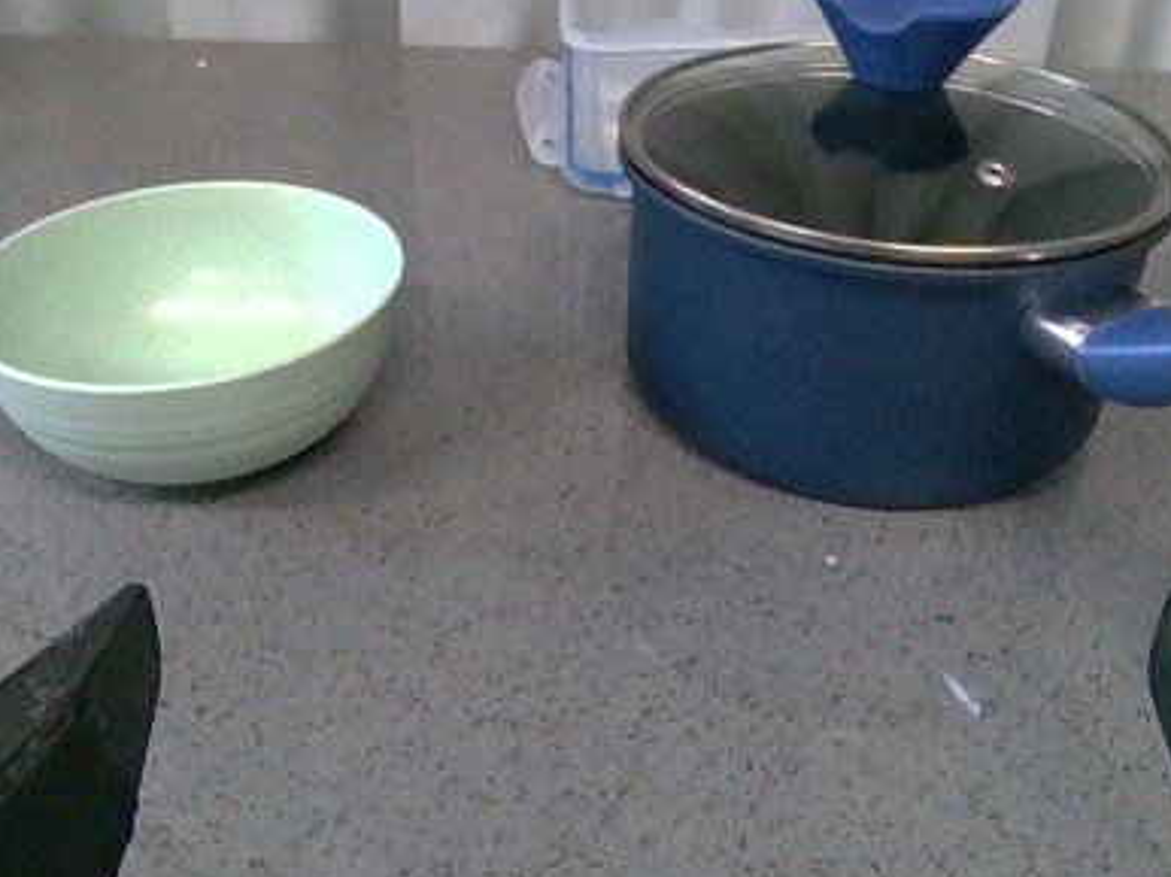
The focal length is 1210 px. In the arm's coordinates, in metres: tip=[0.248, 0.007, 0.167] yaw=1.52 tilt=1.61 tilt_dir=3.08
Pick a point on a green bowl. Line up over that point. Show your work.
Green bowl: at (177, 335)
Spot straight below the gripper: below the image
Gap right in the image ≈ -0.134 m
Gap up in the image ≈ 0.295 m
Image right, in the arm's axes = (cos(yaw), sin(yaw)) = (cos(1.52), sin(1.52)) = (0.051, 0.999)
Image up, in the arm's axes = (-sin(yaw), cos(yaw)) = (-0.999, 0.051)
Move = gap right × image right + gap up × image up = -0.134 × (0.051, 0.999) + 0.295 × (-0.999, 0.051) = (-0.302, -0.119) m
Target = tip + move = (0.248, 0.007) + (-0.302, -0.119) = (-0.054, -0.112) m
Distance to move = √((-0.302)² + (-0.119)²) = 0.325 m
Lined up to begin with (within 0.02 m)? 0.325 ≥ 0.02, so no
